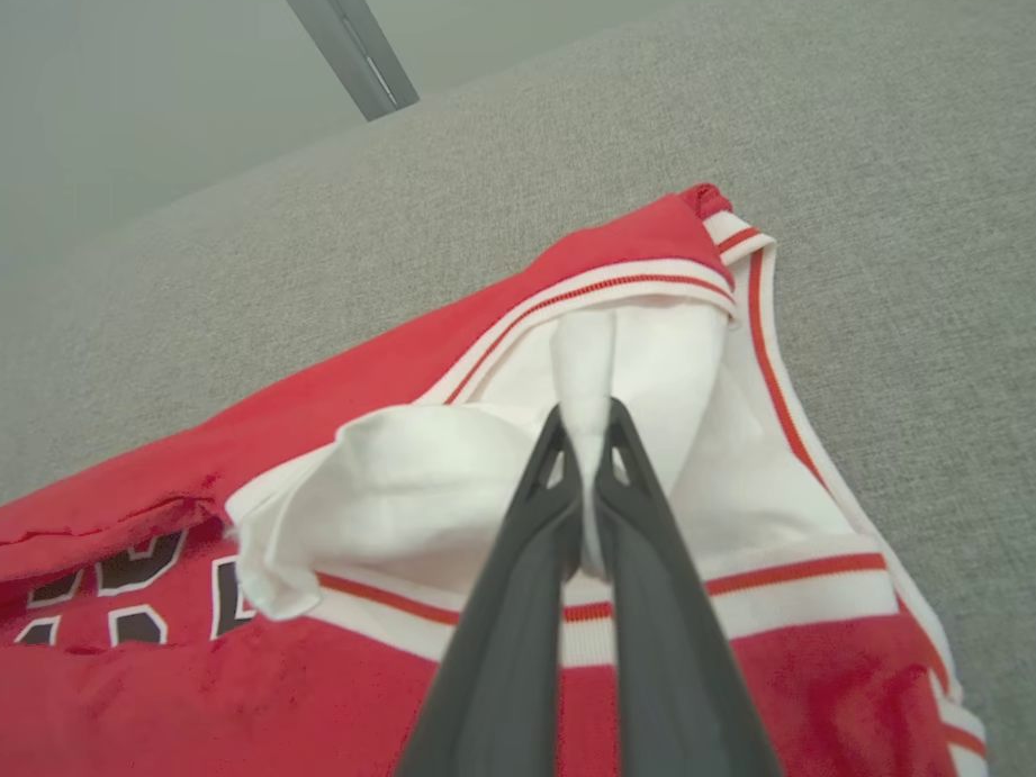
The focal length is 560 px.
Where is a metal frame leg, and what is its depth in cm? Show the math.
Position in the image: (341, 41)
Edge pixels: (319, 49), (373, 14)
Span in the image = sqrt((373 - 319)^2 + (49 - 14)^2) = 64 px
Physical span: about 7.3 cm
Distance from the camera = focal length * physical span / span in the image = 560 * 7.3 / 64 = 63.9 cm
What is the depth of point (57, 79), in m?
0.62
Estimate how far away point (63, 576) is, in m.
0.20
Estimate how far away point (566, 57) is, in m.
0.33
